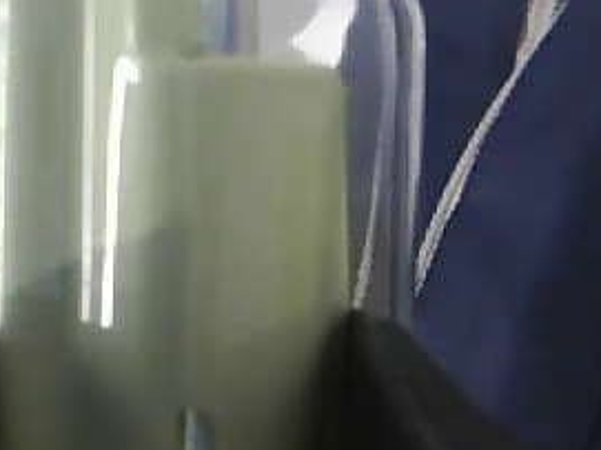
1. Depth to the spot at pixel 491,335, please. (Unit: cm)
~22.4 centimetres.
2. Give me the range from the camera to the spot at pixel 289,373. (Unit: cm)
~10.6 centimetres.
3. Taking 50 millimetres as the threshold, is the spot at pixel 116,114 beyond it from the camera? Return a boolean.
True
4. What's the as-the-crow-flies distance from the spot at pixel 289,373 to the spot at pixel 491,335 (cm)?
~12.4 centimetres.
